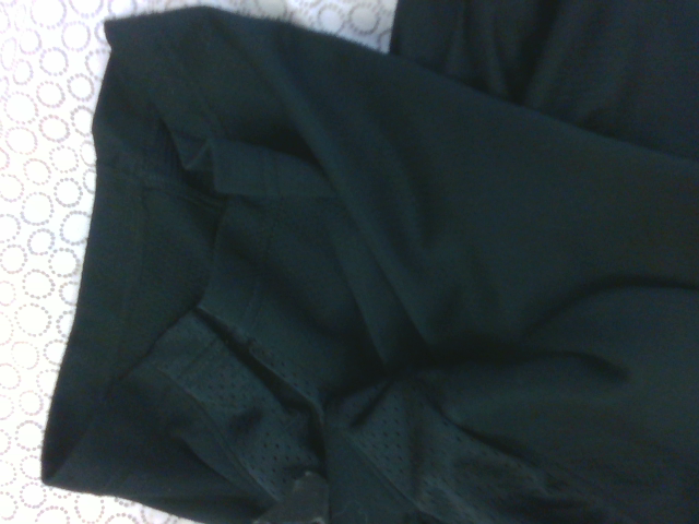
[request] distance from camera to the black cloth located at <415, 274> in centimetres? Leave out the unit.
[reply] 28.5
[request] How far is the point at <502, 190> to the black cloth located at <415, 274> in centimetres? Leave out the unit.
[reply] 5.1
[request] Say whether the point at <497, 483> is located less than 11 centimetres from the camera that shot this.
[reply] no
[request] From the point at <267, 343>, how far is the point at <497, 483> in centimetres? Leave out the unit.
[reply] 11.2
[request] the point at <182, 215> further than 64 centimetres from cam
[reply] no
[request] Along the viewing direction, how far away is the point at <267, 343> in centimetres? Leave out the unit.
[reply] 29.0
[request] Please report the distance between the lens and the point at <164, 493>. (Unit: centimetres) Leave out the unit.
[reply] 29.2
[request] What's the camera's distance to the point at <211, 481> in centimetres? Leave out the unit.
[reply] 29.4
